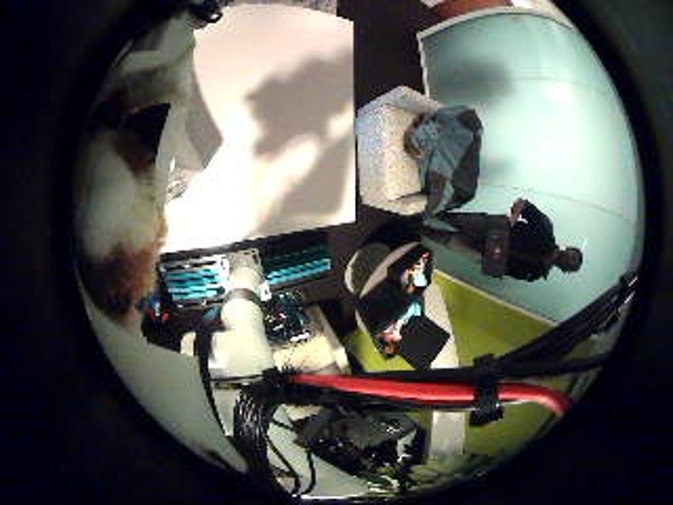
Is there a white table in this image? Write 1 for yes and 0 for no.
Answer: 1
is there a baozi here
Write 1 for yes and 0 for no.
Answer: 0
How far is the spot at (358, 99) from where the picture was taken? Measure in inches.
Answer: 49.9 in
